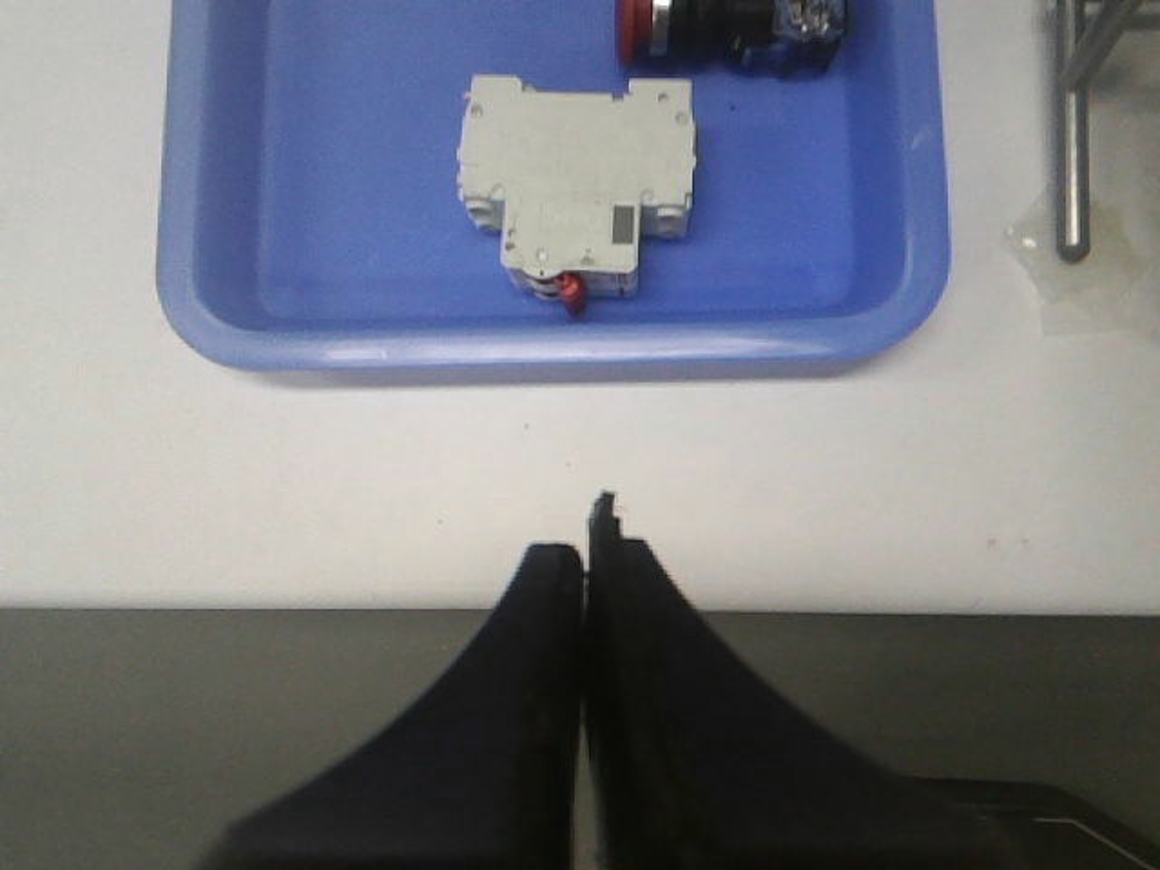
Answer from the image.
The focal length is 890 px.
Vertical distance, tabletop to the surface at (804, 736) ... 9.4 inches.
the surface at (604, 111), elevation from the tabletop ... 1.5 inches.
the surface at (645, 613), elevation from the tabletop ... 8.5 inches.
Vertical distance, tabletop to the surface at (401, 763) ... 9.6 inches.
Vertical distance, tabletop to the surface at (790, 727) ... 9.3 inches.
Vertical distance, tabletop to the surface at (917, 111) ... 1.2 inches.
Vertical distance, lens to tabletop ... 12.4 inches.
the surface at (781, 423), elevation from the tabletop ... 0.0 inches.
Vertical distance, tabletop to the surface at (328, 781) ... 9.7 inches.
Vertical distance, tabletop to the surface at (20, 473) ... 0.0 inches.
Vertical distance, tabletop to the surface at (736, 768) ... 9.6 inches.
